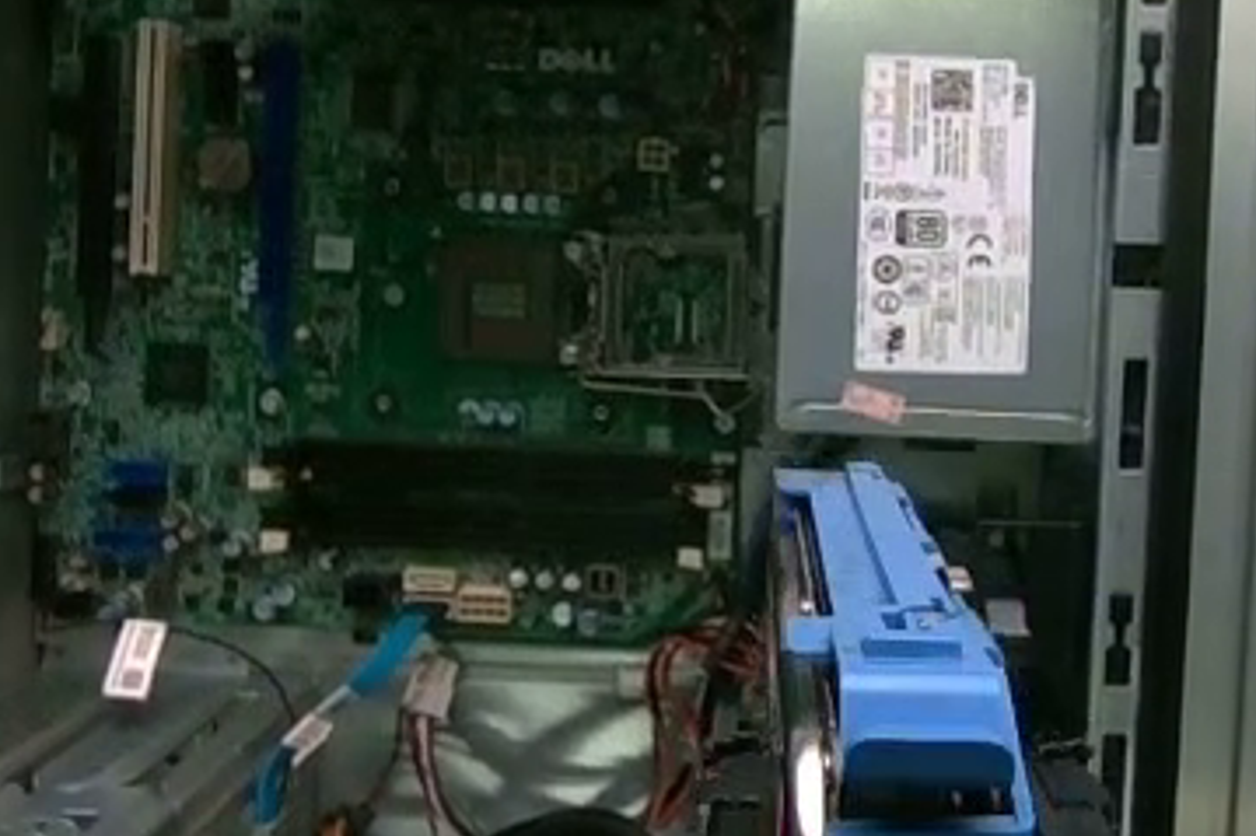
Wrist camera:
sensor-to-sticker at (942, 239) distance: 34 cm.
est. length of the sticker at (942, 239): 8 cm.
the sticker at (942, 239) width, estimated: 4 cm.
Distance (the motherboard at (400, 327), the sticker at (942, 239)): 22 cm.
